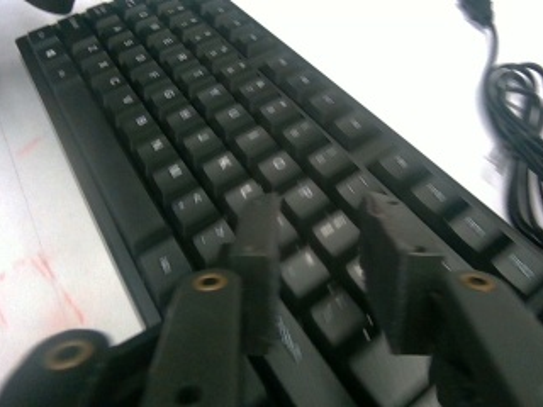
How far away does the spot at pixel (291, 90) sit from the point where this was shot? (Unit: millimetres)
Approximately 181mm.
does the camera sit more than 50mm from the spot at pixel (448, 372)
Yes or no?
Yes.
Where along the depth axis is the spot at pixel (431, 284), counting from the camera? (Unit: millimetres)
Approximately 71mm.
